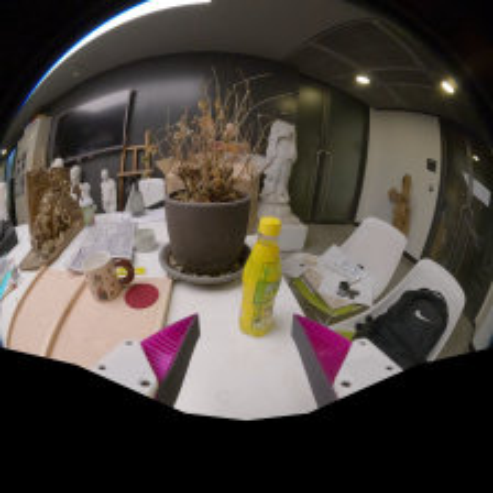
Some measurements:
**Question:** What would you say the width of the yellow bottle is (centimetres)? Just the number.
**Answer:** 5.8

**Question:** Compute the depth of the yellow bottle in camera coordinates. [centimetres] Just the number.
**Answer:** 28.0

